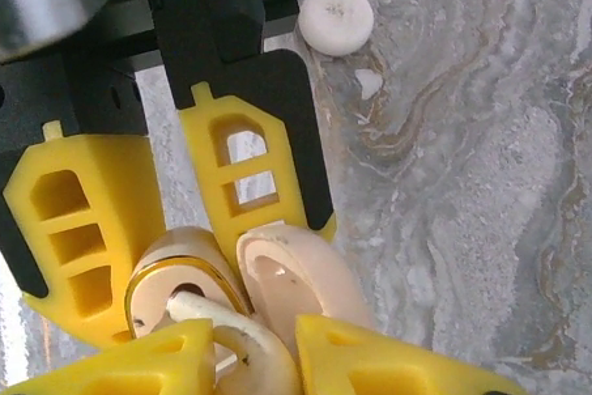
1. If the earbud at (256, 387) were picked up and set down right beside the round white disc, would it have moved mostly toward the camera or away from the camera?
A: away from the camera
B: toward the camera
A: away from the camera
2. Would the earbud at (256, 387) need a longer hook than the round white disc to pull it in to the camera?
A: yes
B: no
B: no
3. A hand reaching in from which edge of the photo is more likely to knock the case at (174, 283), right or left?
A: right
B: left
B: left
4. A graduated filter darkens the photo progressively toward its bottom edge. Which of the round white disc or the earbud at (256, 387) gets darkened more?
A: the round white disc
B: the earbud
B: the earbud
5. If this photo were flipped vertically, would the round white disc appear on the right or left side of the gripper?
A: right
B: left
A: right
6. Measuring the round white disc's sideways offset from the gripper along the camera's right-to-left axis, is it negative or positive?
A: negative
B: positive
A: negative
